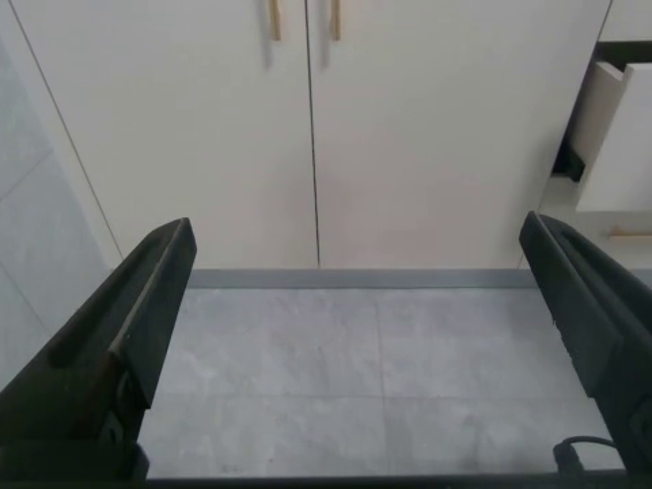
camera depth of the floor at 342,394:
81.4 cm
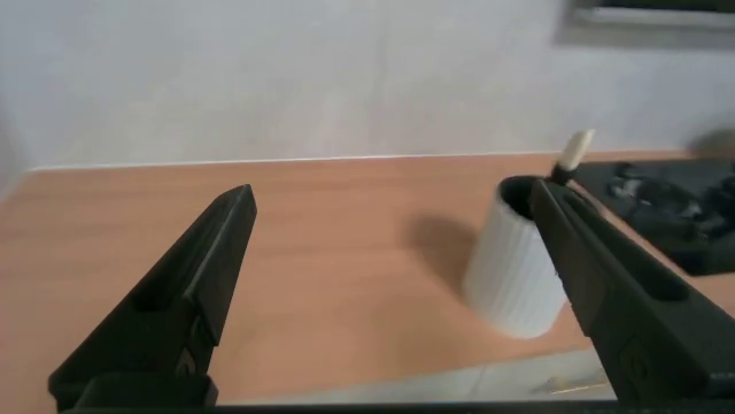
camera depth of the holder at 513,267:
48.9 cm
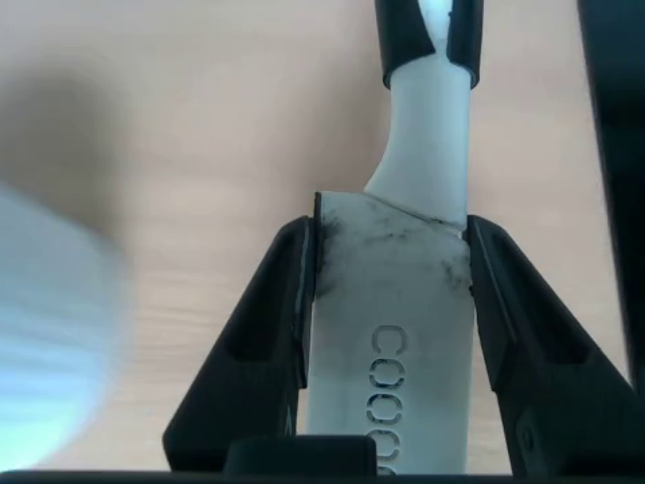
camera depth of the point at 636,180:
28.6 cm
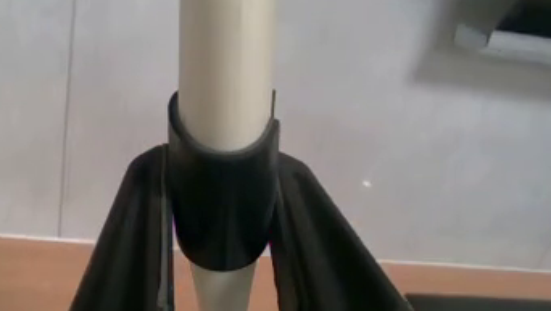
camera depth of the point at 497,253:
97.8 cm
